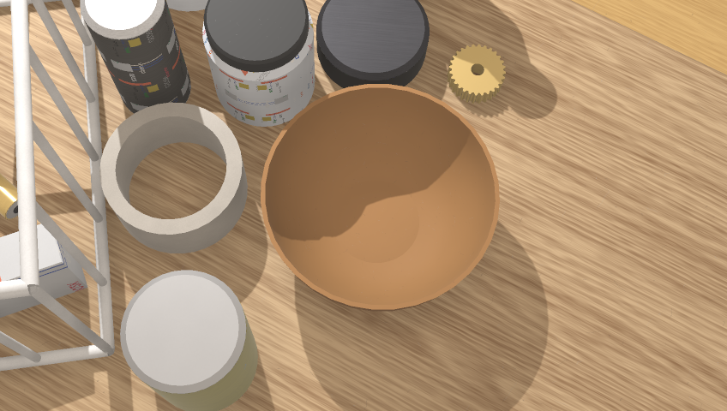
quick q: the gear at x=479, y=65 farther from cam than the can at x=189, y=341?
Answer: yep
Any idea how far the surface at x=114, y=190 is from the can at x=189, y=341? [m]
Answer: 0.146 m
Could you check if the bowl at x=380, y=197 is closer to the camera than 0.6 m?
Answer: nope
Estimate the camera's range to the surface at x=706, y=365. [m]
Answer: 0.681 m
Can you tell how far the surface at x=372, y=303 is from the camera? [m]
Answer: 0.648 m
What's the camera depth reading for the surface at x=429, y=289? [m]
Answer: 0.654 m
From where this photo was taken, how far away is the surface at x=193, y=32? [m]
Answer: 0.750 m
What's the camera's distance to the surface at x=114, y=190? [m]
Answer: 0.656 m
